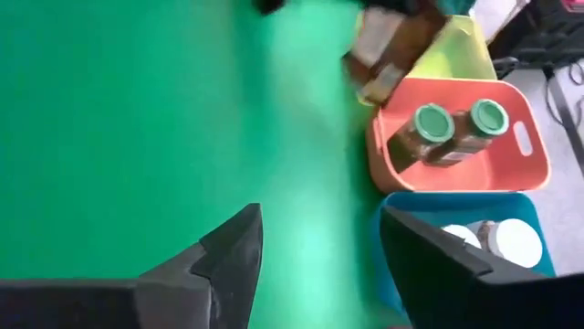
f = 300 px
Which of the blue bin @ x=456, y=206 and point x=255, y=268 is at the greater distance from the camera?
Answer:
blue bin @ x=456, y=206
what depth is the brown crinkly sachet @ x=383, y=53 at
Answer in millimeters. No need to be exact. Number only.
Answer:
253
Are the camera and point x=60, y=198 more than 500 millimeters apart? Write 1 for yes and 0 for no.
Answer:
0
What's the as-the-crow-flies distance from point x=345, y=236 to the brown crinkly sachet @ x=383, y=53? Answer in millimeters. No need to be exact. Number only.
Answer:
213
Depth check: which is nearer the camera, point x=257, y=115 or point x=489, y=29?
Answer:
point x=257, y=115
